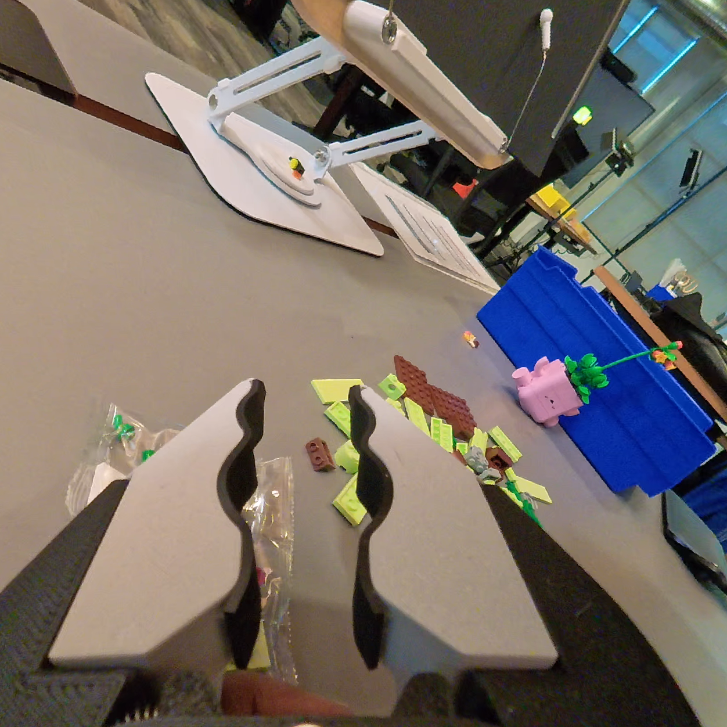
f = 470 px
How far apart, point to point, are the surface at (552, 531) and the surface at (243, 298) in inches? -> 11.5 inches.
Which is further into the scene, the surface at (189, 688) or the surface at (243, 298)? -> The surface at (243, 298).
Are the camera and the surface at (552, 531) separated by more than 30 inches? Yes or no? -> No.
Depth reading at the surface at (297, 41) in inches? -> 189.0 inches.
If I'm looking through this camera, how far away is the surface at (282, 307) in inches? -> 12.2 inches.
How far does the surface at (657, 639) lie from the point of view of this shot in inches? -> 14.5 inches.
